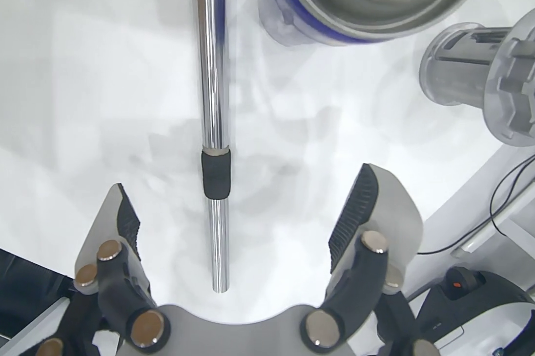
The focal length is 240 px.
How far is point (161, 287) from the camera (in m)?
0.23
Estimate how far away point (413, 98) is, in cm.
13.9
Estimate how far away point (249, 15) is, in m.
0.12
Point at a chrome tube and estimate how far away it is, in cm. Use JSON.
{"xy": [214, 94], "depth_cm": 13.5}
